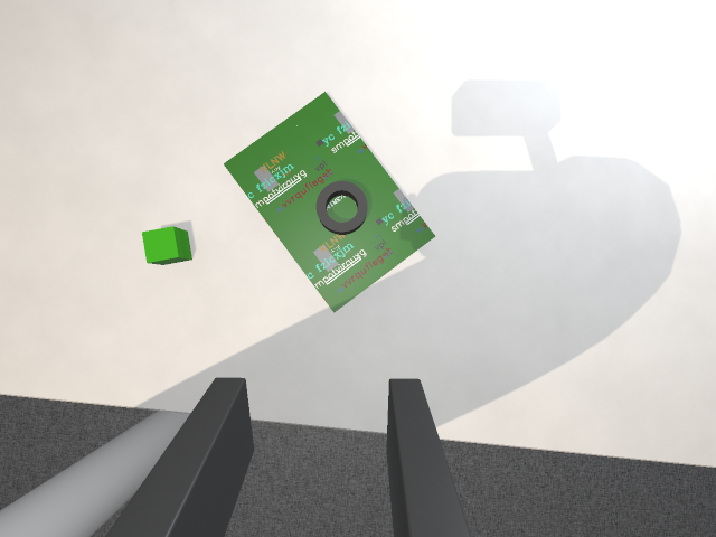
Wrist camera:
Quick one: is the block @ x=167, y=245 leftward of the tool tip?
yes
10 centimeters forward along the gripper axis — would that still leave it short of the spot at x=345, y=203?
yes
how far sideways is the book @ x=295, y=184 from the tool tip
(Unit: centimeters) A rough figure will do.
6 centimeters left to line up with the book @ x=295, y=184.
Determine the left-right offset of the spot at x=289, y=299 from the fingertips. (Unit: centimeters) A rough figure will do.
Looks like 6 centimeters left.
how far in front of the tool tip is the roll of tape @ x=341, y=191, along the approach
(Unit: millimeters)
292 millimeters from the fingertips.
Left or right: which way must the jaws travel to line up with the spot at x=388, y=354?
The answer is right.
